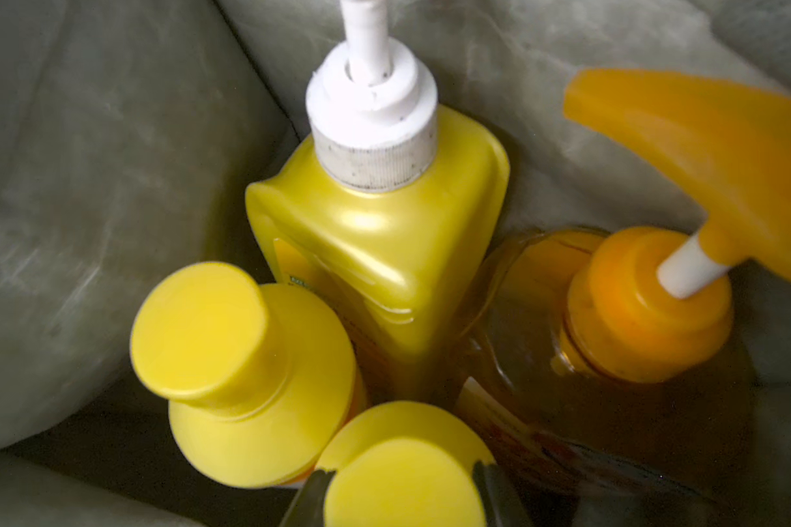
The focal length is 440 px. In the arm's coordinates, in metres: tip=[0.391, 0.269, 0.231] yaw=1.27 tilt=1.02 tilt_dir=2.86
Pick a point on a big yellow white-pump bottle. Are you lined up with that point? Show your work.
Big yellow white-pump bottle: pixel (386, 228)
Where the gripper would land if lowered straight down: (404, 488)
Gap right in the image ~ -0.006 m
Gap up in the image ~ 0.059 m
Image right, in the arm's axes = (cos(yaw), sin(yaw)) = (cos(1.27), sin(1.27)) = (0.296, 0.955)
Image up, in the arm's axes = (-sin(yaw), cos(yaw)) = (-0.955, 0.296)
Move = gap right * image right + gap up * image up = -0.006 * (0.296, 0.955) + 0.059 * (-0.955, 0.296) = (-0.058, 0.012) m
New position = tip + move = (0.391, 0.269) + (-0.058, 0.012) = (0.333, 0.281) m
Distance to move = sqrt((-0.058)**2 + 0.012**2) = 0.059 m
Lined up (within 0.02 m)? 0.059 >= 0.02, so no
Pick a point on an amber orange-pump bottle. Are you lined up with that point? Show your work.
Amber orange-pump bottle: pixel (649, 317)
Where the gripper would land if lowered straight down: (404, 488)
Gap right in the image ~ 0.059 m
Gap up in the image ~ 0.034 m
Image right, in the arm's axes = (cos(yaw), sin(yaw)) = (cos(1.27), sin(1.27)) = (0.296, 0.955)
Image up, in the arm's axes = (-sin(yaw), cos(yaw)) = (-0.955, 0.296)
Move = gap right * image right + gap up * image up = 0.059 * (0.296, 0.955) + 0.034 * (-0.955, 0.296) = (-0.015, 0.066) m
New position = tip + move = (0.391, 0.269) + (-0.015, 0.066) = (0.376, 0.335) m
Distance to move = sqrt((-0.015)**2 + 0.066**2) = 0.068 m
Lined up (within 0.02 m)? 0.068 >= 0.02, so no
